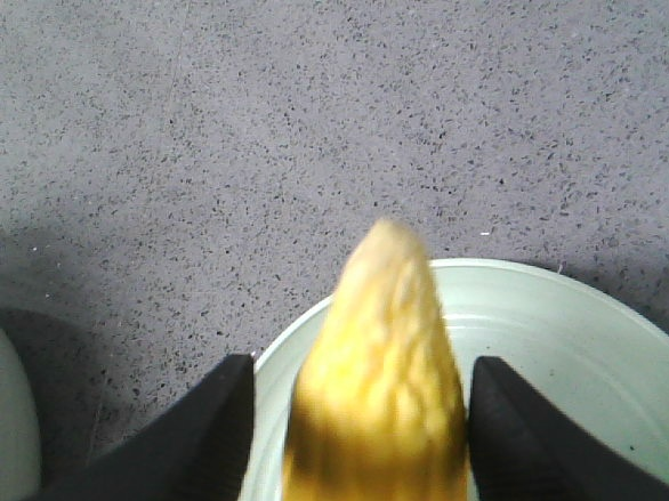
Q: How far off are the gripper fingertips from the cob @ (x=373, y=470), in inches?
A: roughly 0.8 inches
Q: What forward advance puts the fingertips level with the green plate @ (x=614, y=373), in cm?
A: roughly 7.4 centimeters
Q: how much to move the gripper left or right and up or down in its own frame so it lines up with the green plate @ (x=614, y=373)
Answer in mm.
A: 91 millimeters to the right and 41 millimeters down
